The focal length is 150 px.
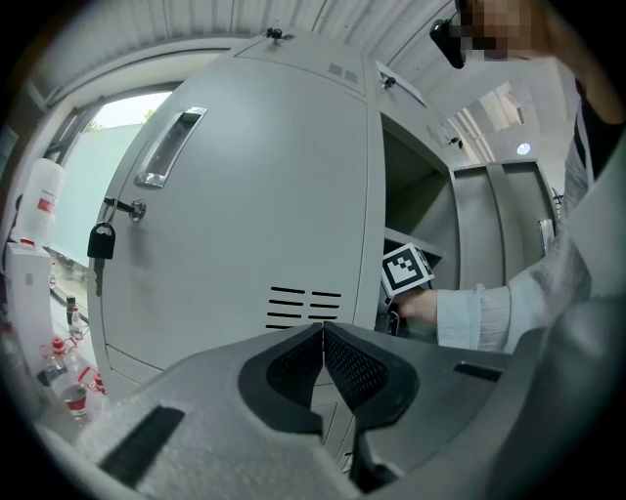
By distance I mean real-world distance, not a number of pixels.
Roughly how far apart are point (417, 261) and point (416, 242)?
0.09m

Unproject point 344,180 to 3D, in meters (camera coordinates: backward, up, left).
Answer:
(-0.153, 0.077, -0.031)

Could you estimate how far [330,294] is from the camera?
0.441ft

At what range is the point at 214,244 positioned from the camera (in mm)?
105

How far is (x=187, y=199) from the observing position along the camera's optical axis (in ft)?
0.32

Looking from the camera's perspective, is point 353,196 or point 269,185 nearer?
point 269,185

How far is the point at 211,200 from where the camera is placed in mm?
106

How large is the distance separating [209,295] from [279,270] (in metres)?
0.06

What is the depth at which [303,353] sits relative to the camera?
79 mm

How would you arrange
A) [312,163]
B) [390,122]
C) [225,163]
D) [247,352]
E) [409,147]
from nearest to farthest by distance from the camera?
1. [247,352]
2. [225,163]
3. [312,163]
4. [390,122]
5. [409,147]

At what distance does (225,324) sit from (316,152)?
187 mm

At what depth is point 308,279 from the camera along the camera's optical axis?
12.9 centimetres

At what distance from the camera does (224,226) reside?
0.357ft

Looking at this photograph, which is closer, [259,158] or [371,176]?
[259,158]

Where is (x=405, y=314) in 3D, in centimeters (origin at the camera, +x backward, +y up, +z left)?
(-21.8, -11.1, -15.1)

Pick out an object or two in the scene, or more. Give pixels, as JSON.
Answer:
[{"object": "key", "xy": [99, 239]}]

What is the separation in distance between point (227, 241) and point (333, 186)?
0.11m

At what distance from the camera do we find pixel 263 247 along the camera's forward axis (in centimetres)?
11.8
